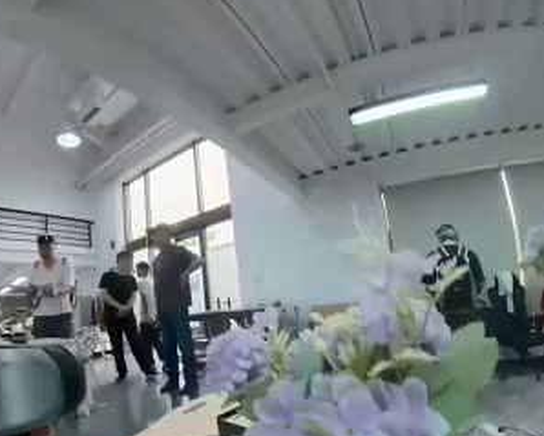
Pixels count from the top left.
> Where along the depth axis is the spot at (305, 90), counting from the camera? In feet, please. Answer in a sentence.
In this image, the depth of the spot at (305, 90) is roughly 7.8 feet.
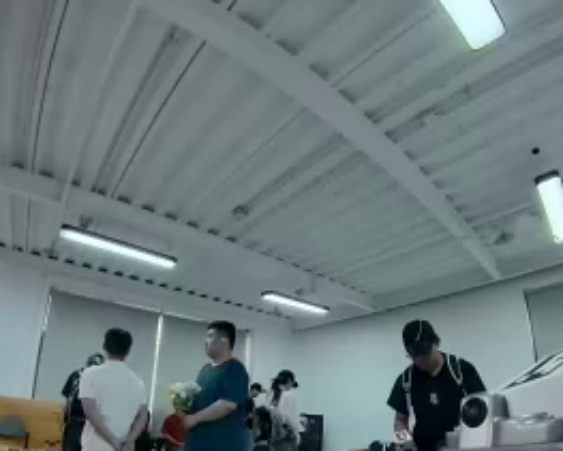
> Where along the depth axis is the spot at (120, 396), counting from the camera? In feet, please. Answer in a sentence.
In this image, the depth of the spot at (120, 396) is roughly 5.0 feet.
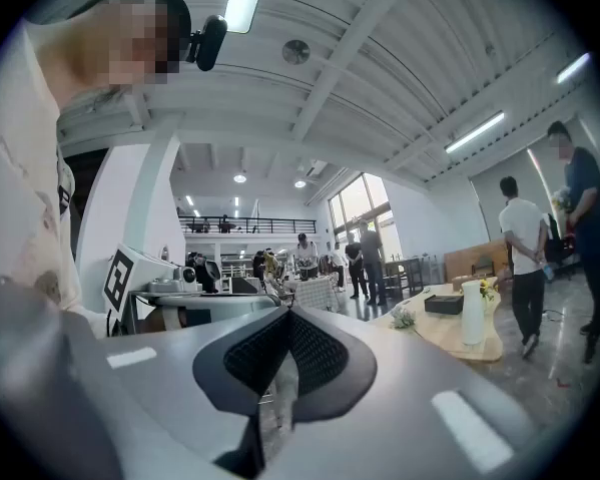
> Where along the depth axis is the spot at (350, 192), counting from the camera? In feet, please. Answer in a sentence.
In this image, the depth of the spot at (350, 192) is roughly 21.6 feet.
